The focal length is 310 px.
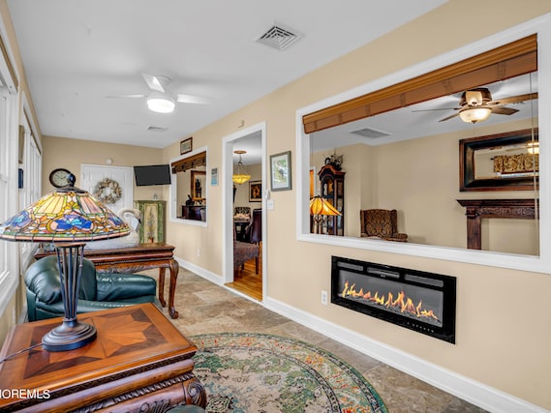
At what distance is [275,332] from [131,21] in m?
2.82

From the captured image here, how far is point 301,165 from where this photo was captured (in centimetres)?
319

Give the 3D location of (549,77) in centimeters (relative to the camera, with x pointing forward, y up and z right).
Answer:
(169, 68, 143)

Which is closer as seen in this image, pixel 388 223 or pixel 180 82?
pixel 180 82

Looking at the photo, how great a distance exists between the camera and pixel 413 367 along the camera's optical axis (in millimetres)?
2258

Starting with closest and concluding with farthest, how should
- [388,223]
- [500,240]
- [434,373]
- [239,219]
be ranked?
[434,373] → [500,240] → [388,223] → [239,219]

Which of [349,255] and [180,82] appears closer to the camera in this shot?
[349,255]

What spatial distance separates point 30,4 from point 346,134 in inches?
174

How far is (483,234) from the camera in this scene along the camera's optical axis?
16.0 feet

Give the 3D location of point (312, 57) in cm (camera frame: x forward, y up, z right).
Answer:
(278, 133, 32)

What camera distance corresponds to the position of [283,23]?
2.29 m

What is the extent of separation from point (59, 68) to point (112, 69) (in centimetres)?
50

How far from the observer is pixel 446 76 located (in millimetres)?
2102

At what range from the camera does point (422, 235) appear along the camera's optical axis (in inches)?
223

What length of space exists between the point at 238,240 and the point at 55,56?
4786 millimetres

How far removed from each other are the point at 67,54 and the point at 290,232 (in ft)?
8.66

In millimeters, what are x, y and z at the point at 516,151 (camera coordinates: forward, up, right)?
(4574, 788, 3435)

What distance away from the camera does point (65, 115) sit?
174 inches

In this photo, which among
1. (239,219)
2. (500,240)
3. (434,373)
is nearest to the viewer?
(434,373)

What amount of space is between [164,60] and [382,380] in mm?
3136

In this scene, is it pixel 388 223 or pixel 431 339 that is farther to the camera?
pixel 388 223

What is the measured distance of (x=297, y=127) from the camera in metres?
3.20

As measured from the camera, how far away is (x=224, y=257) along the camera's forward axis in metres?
4.55
